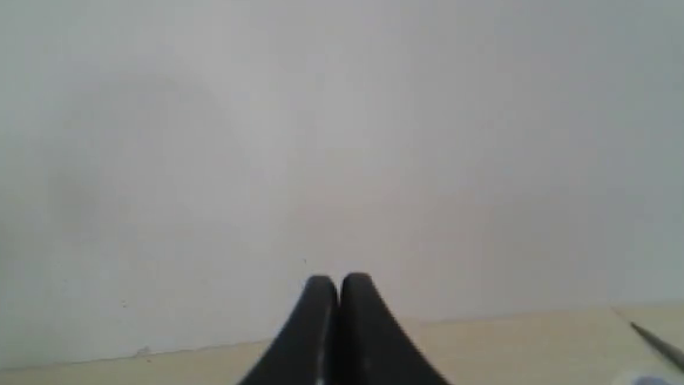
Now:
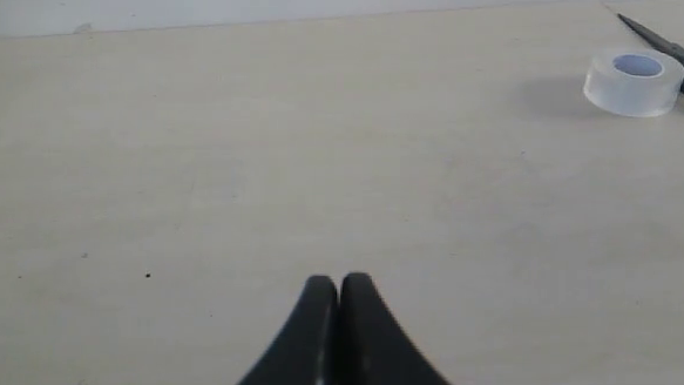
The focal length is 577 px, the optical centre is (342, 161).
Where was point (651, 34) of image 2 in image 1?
[665, 344]
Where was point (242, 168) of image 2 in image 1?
out of view
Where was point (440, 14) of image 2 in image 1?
[465, 324]
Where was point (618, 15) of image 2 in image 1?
[632, 324]
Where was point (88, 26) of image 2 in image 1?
[147, 348]
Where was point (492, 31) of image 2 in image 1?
[515, 342]
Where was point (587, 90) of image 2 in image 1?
out of view
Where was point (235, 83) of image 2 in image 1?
out of view
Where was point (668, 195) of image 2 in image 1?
out of view
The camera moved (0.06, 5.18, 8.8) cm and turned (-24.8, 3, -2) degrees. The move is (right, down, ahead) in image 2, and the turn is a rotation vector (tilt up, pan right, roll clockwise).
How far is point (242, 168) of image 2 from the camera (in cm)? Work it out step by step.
In image 1: out of view, so can't triangulate
Depth ≈ 44.3 cm
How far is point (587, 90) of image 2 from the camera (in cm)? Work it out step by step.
In image 1: out of view, so can't triangulate
Depth ≈ 51.5 cm
